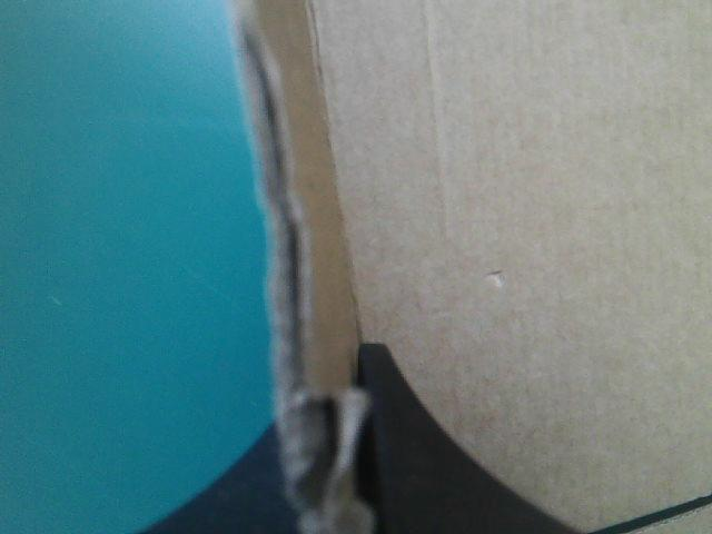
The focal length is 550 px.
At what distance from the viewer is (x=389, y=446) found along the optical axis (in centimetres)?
7.8

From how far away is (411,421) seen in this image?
8.5cm

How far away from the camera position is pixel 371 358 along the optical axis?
0.11 metres

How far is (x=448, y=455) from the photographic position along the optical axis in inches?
2.97

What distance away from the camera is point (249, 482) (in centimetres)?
6.8

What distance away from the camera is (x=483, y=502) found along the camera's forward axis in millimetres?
64

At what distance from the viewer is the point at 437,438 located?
8.0 cm

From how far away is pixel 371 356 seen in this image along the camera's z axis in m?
0.11

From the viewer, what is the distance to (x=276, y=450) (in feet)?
0.26
